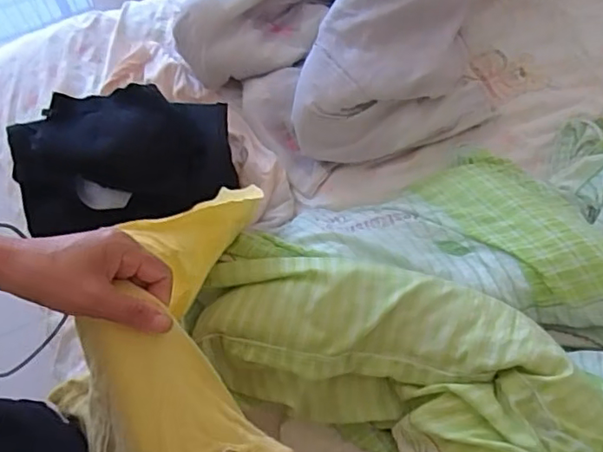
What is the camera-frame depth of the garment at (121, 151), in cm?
79.5
